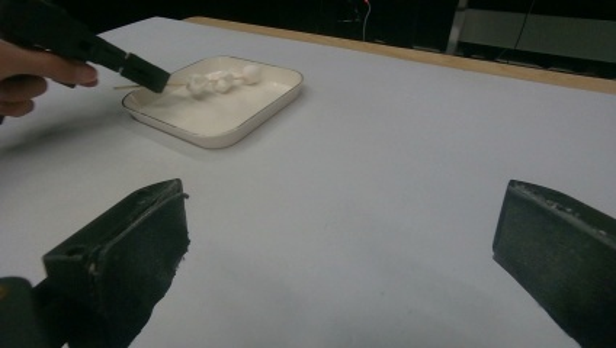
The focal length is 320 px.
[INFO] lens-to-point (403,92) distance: 14 inches
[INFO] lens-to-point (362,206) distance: 9 inches
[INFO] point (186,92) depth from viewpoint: 14 inches
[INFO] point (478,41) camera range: 60 inches
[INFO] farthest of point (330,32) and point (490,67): point (330,32)
